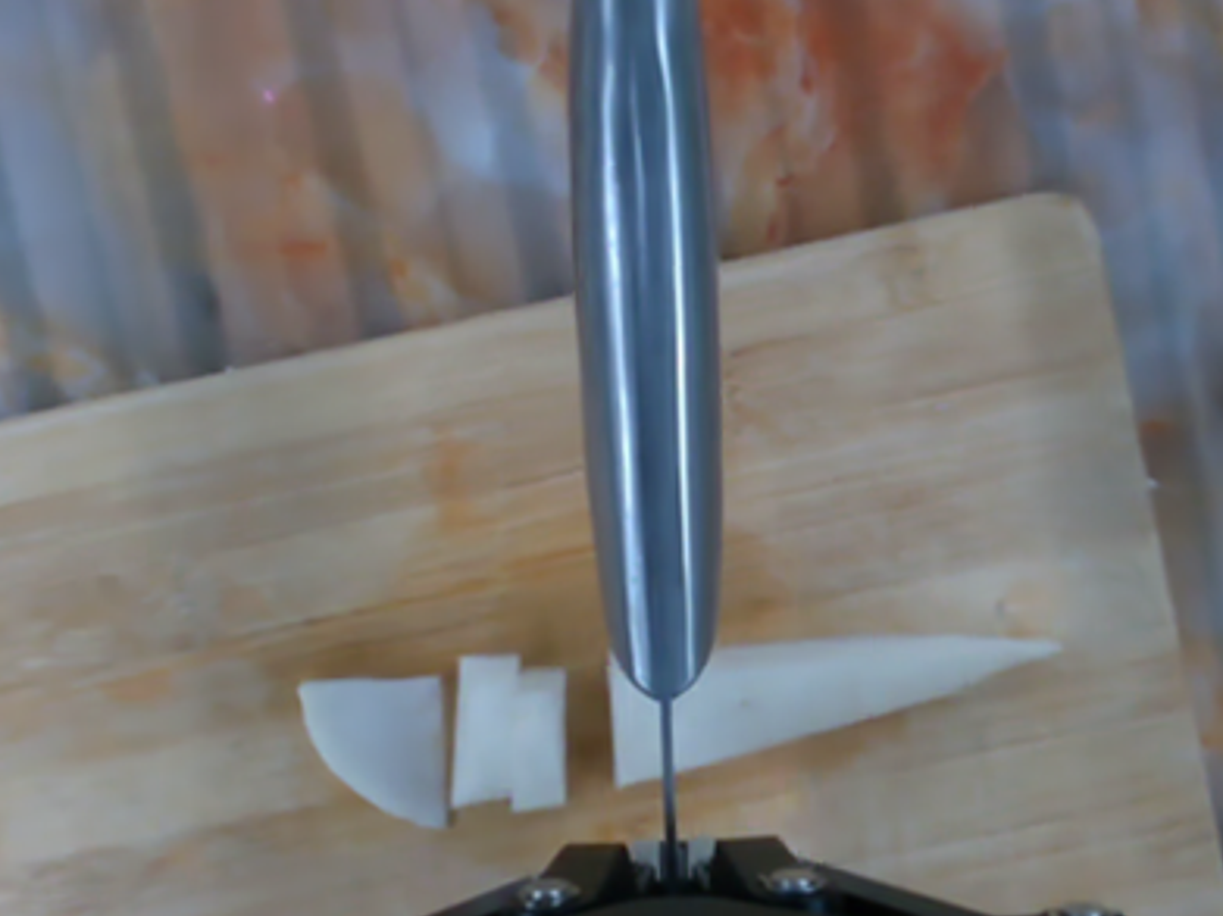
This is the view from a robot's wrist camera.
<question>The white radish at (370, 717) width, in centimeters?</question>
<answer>Probably around 2.7 centimeters.</answer>
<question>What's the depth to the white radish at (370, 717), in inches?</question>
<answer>About 12.4 inches from the camera.</answer>
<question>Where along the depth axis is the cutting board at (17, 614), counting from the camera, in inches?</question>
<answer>Roughly 12.6 inches from the viewpoint.</answer>
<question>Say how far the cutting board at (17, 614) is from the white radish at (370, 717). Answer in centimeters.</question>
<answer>8.4 centimeters or so.</answer>
